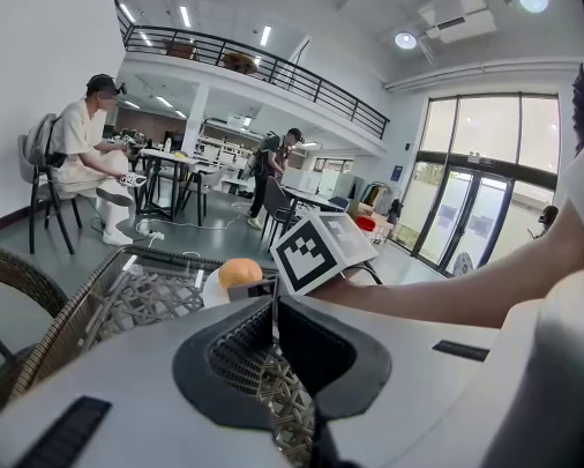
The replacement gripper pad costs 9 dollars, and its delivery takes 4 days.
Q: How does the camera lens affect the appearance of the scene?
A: The wide-angle lens visibly curves and distorts the scene, particularly towards the edges.
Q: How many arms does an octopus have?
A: Eight arms
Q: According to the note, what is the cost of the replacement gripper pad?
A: The replacement gripper pad costs 9 dollars.
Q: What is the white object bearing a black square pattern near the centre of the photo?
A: It is a cube-like object with a printed fiducial marker on it.
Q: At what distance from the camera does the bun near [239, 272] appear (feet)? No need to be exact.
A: ~1 ft
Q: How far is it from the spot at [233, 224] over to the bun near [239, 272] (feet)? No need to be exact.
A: ~7 ft
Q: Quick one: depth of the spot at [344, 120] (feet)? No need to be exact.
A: ~12 ft
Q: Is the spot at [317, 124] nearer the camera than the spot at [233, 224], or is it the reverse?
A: the spot at [233, 224]
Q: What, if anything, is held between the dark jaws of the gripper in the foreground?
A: Nothing clearly visible
